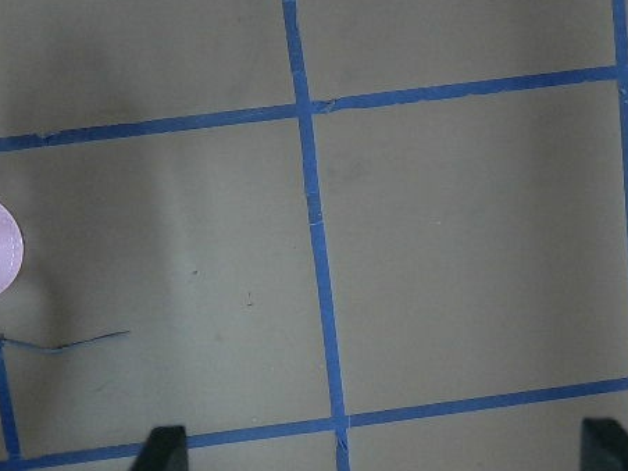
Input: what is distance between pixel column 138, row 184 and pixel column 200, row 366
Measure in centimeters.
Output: 14.3 centimeters.
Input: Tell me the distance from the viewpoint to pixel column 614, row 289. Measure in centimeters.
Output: 48.8 centimeters.
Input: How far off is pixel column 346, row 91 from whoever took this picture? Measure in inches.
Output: 18.2 inches.
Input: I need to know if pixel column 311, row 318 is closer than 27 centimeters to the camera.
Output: No.
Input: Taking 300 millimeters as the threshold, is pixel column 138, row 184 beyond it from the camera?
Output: Yes.
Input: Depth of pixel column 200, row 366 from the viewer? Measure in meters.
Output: 0.491 meters.
